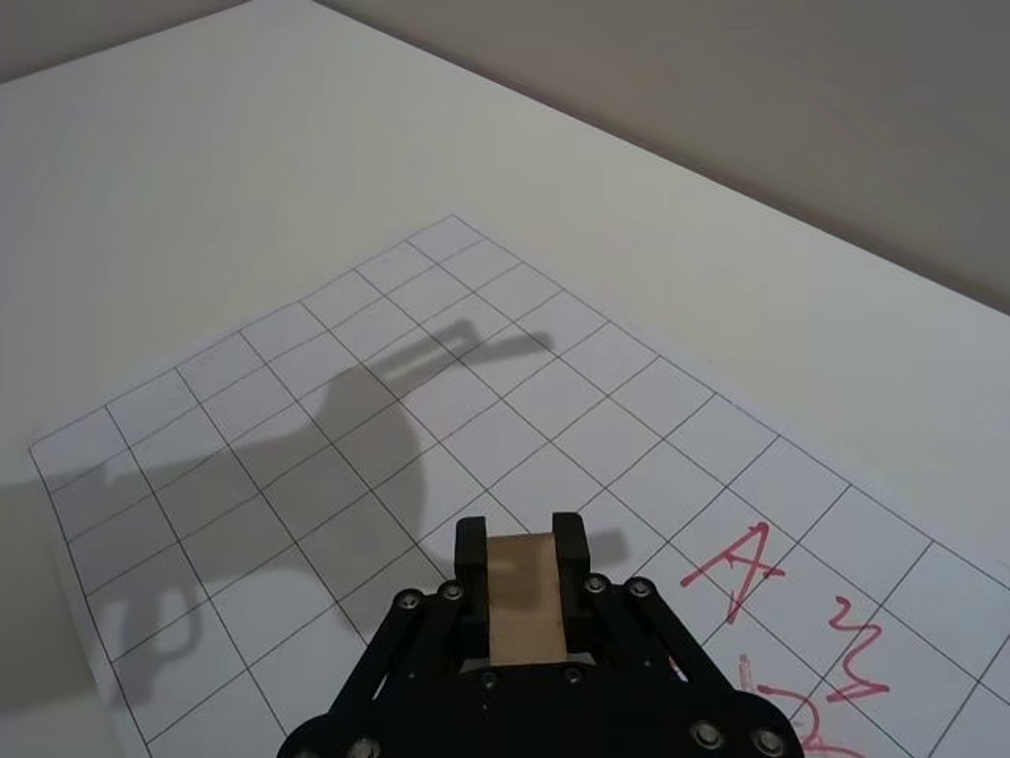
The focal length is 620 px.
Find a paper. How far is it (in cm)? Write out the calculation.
Position in the image: (250, 501)
Endpoints: (46, 485), (857, 487)
Size in pixels = sqrt((857 - 46)**2 + (487 - 485)**2) = 811 px
Real size ~ 29.3 cm
Depth = focal length * real size / size in pixels = 620 * 29.3 / 811 = 22.4 cm
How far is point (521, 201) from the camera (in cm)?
30.5
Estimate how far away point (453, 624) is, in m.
0.139
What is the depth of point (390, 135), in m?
0.360
